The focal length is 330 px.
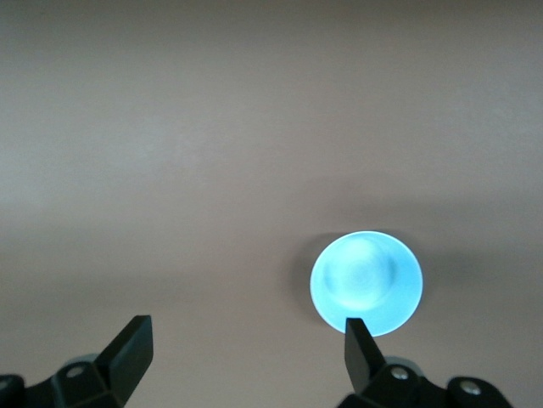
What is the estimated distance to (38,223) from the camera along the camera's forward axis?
0.439 meters

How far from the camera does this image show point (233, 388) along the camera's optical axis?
438 mm

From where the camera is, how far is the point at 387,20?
1.208ft

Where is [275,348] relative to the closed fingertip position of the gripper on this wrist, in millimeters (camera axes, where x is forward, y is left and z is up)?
(262, -13, -127)

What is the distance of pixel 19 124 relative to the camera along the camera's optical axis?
426 mm

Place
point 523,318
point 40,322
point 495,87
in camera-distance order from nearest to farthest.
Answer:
point 495,87 → point 523,318 → point 40,322

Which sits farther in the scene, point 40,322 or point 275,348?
point 40,322

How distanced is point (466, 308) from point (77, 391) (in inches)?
16.70

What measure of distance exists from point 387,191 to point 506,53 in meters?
0.198

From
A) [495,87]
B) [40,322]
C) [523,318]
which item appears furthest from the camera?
[40,322]

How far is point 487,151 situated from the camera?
0.373 metres

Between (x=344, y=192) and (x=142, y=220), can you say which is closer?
(x=344, y=192)

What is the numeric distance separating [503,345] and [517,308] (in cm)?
4.9

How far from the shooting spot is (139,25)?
39.6cm

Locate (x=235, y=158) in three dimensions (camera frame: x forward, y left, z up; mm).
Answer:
(403, 47, 57)

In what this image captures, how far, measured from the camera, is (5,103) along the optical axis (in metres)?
0.425

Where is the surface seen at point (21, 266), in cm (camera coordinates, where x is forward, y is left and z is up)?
(44.9, 34.8, -8.4)

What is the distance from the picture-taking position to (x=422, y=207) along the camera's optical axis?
1.271 feet

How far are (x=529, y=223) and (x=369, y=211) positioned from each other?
0.184 m

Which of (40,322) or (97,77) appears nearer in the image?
(97,77)

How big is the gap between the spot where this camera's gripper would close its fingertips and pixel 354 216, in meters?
0.261

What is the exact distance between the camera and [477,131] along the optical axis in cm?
37.2

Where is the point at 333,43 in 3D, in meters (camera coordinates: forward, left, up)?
(0.377, -0.069, 0.186)

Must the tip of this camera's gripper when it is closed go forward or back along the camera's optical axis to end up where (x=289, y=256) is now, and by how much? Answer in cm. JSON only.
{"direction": "forward", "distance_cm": 24.6}

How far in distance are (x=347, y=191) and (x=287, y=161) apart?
0.264ft

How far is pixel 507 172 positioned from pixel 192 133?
0.374m

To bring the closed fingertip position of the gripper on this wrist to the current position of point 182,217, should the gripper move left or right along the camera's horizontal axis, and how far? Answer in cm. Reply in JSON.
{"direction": "left", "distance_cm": 10.5}
